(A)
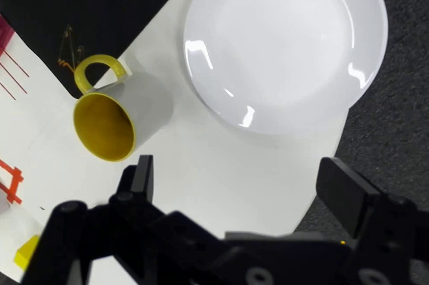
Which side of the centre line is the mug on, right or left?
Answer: Left
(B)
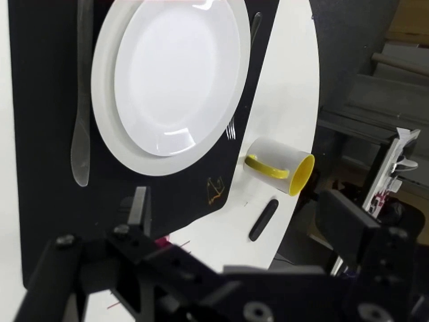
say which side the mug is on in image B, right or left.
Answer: Right
